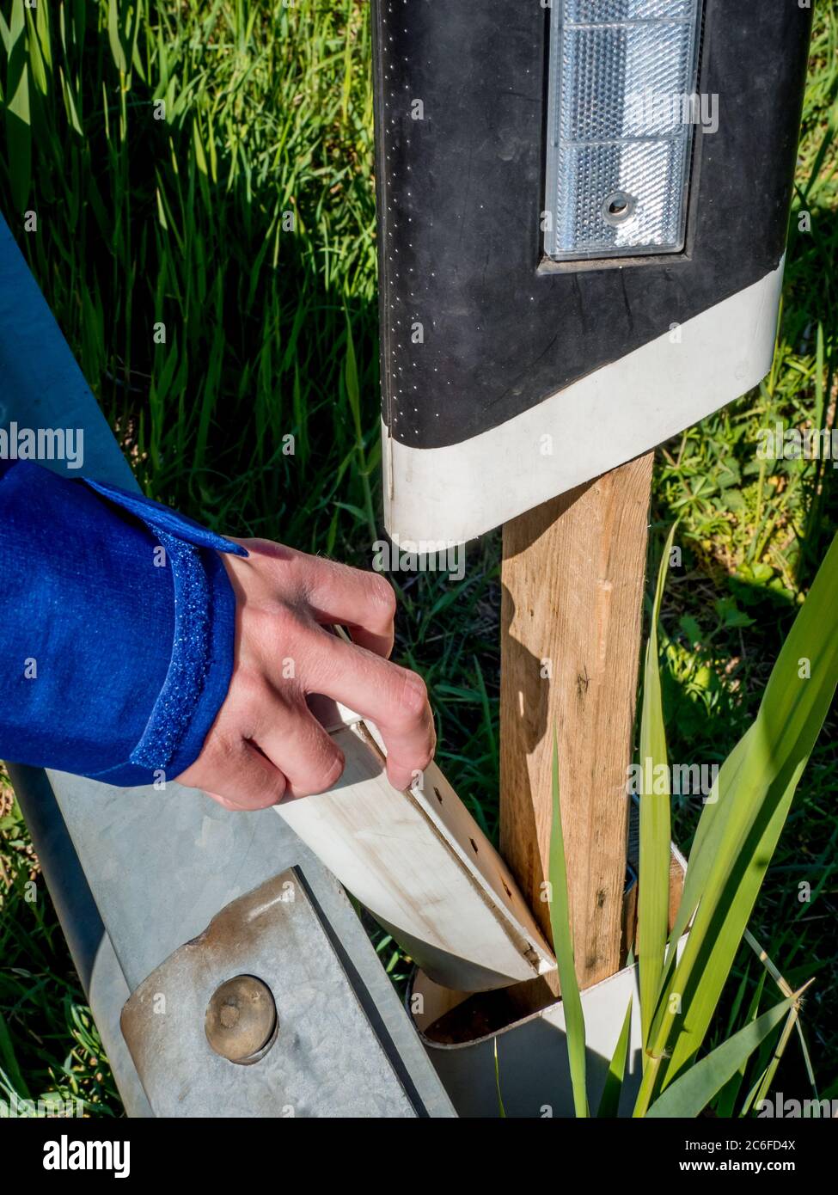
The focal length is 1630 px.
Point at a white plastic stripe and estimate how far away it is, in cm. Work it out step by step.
Location: (584, 425)
Edges: (386, 526), (773, 325)
Apparent size = sqrt((773 - 386)^2 + (526 - 325)^2) = 436 px
Physical size ≈ 13.1 cm
Depth = focal length * physical size / apparent size = 1630 * 13.1 / 436 = 49.0 cm
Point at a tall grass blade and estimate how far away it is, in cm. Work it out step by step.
Location: (749, 821)
Edges: (648, 1093), (834, 544)
Apparent size = sqrt((834 - 648)^2 + (1093 - 544)^2) = 580 px
Physical size ≈ 17.6 cm
Depth = focal length * physical size / apparent size = 1630 * 17.6 / 580 = 49.5 cm
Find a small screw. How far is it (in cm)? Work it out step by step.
Location: (241, 1020)
Edges: (239, 1063), (244, 975)
Apparent size = sqrt((244 - 239)^2 + (1063 - 975)^2) = 88 px
Physical size ≈ 3.0 cm
Depth = focal length * physical size / apparent size = 1630 * 3.0 / 88 = 55.6 cm
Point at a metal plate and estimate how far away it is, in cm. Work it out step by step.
Location: (306, 1016)
Edges: (149, 977), (416, 1112)
Apparent size = sqrt((416 - 149)^2 + (1112 - 977)^2) = 299 px
Physical size ≈ 10.0 cm
Depth = focal length * physical size / apparent size = 1630 * 10.0 / 299 = 54.5 cm
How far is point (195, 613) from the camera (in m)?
0.481
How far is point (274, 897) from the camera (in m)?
0.563
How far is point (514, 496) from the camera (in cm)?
49.6
